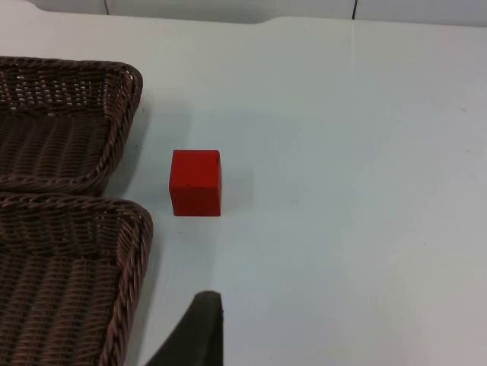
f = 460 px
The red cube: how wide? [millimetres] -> about 49 millimetres
